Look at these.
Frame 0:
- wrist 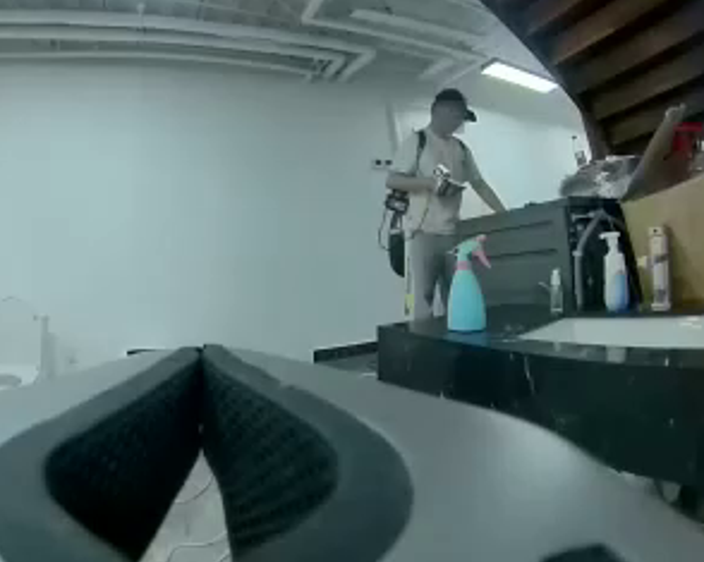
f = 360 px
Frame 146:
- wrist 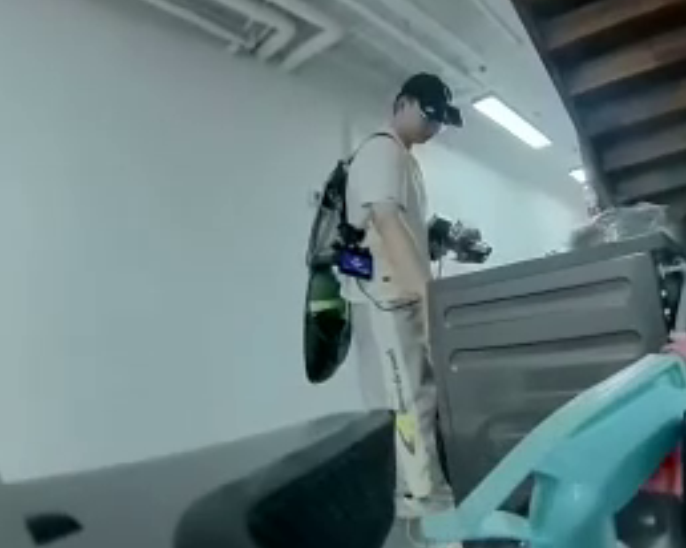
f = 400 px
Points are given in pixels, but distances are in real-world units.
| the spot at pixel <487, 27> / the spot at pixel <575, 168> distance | 2.59 meters |
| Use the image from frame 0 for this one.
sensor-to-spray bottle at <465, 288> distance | 0.85 meters |
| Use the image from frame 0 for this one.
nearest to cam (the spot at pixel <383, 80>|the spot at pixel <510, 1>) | the spot at pixel <510, 1> |
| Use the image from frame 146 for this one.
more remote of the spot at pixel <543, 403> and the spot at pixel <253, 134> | the spot at pixel <253, 134> |
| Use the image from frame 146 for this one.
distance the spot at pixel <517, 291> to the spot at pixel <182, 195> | 1.61 meters |
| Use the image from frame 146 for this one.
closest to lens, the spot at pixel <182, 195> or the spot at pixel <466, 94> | the spot at pixel <182, 195> |
